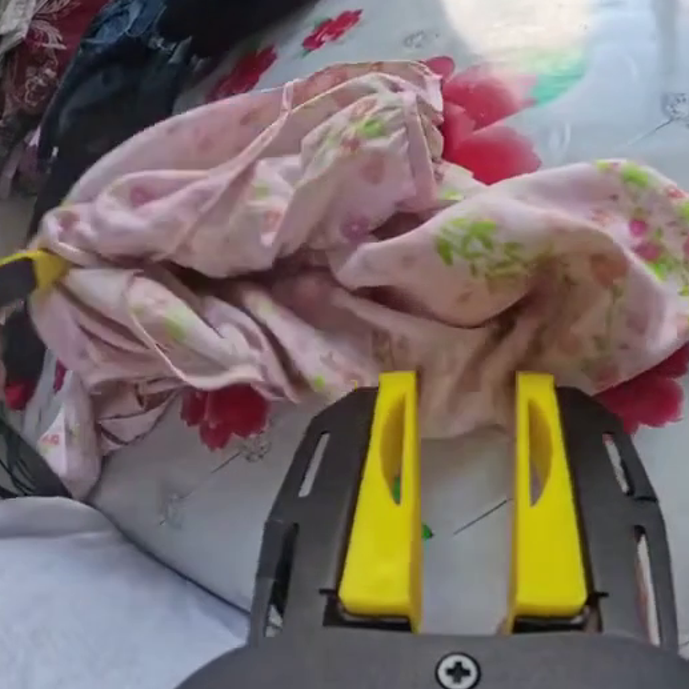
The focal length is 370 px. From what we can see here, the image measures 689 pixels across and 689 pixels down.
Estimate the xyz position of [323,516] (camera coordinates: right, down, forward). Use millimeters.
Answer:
(-6, 36, 75)

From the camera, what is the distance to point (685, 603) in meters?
0.09

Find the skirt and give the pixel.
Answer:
(336, 211)

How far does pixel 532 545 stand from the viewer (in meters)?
0.06

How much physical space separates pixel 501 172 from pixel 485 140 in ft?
0.10

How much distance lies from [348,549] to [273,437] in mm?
171

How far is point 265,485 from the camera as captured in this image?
227 mm

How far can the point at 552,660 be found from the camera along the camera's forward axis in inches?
1.35

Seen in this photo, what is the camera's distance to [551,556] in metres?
0.05

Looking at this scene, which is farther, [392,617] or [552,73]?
[552,73]

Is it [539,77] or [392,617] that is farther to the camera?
[539,77]

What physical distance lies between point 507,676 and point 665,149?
24.0cm

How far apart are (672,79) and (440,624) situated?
0.35 m

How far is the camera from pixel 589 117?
0.17 meters

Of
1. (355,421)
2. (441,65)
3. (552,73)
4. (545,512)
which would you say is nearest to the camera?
(545,512)

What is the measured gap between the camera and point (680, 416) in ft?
0.37

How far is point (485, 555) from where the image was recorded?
146 millimetres

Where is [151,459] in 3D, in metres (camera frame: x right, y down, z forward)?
(-0.177, 0.095, 0.312)
